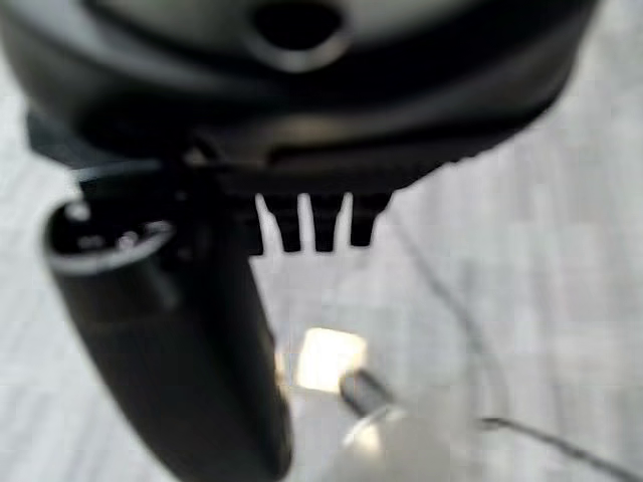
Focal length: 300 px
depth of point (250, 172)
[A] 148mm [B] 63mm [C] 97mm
B
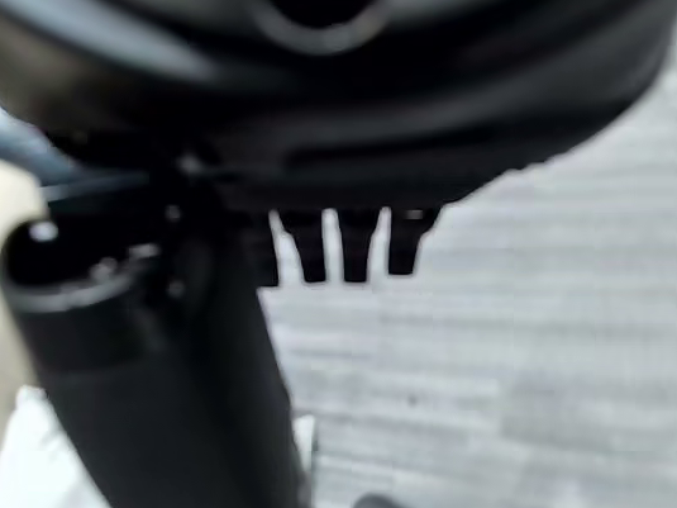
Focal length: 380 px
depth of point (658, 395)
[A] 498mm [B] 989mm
A
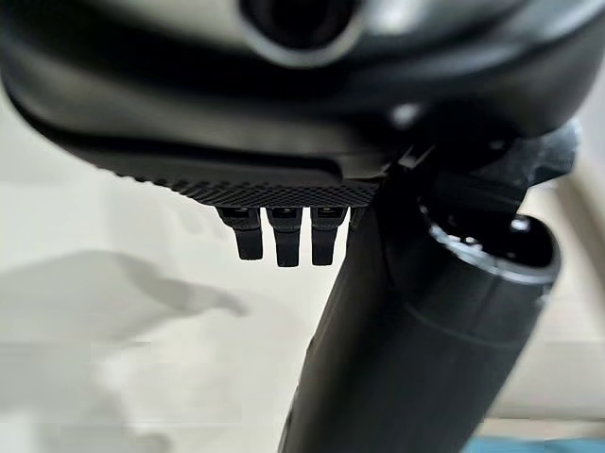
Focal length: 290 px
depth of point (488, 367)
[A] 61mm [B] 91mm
A
